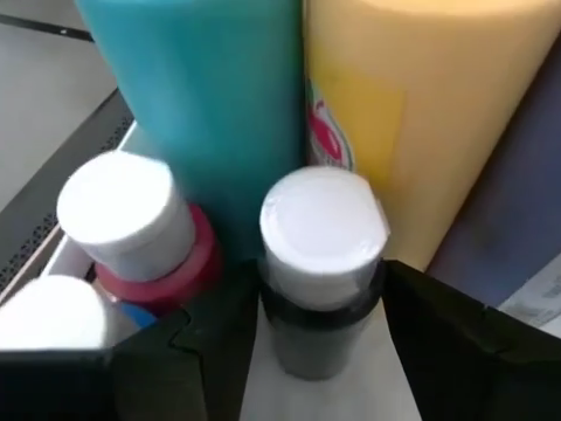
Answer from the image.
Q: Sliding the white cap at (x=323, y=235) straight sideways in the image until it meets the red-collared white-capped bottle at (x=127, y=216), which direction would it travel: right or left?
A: Left
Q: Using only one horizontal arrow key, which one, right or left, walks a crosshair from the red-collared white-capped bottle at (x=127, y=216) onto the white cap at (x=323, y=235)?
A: Right
